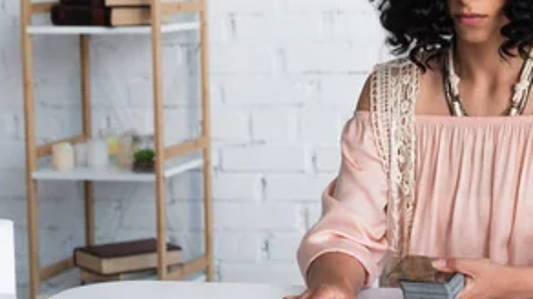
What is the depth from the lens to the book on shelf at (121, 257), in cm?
356.1
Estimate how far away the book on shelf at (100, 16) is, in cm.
347.7
